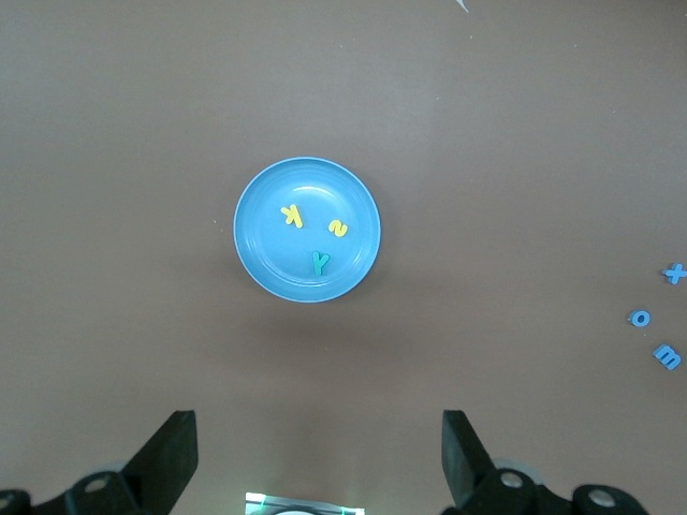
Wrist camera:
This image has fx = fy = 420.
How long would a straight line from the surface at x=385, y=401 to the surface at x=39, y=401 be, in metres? 0.544
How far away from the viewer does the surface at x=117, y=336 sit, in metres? 0.625
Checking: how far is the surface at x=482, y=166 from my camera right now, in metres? 0.568
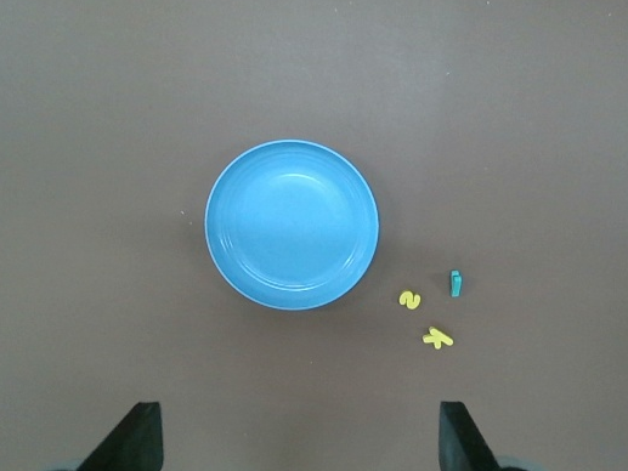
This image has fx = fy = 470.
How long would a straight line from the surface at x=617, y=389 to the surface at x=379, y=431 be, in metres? 0.313
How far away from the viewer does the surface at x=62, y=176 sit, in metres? 0.568
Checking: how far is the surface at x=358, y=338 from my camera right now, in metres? 0.590
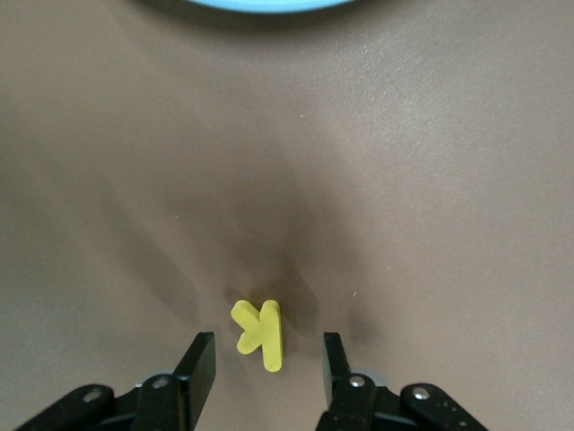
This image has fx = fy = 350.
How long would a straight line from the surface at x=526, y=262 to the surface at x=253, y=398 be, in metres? 0.146
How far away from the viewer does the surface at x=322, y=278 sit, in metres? 0.161
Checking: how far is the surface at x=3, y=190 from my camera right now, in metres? 0.162
